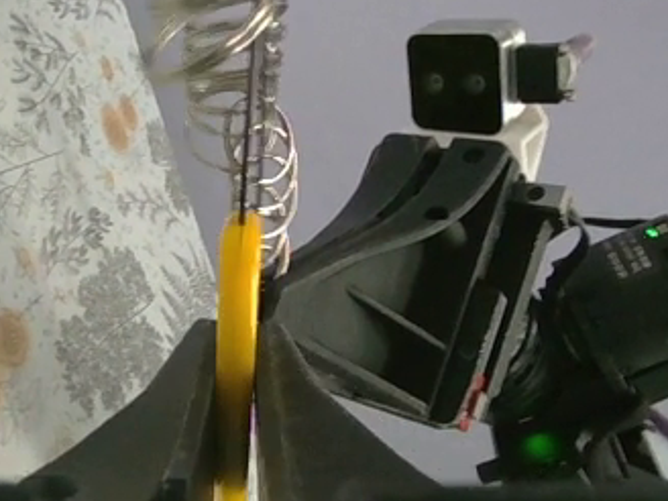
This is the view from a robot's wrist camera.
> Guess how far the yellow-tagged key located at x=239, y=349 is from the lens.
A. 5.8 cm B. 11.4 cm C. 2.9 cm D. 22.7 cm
B
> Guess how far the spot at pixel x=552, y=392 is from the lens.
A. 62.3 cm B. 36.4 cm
B
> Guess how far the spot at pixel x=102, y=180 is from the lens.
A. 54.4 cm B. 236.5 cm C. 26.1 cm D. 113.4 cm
A
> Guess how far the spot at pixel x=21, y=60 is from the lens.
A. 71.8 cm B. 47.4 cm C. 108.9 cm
B
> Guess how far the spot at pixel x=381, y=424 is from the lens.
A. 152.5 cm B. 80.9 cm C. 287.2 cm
B
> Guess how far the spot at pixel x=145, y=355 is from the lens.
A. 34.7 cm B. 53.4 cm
B
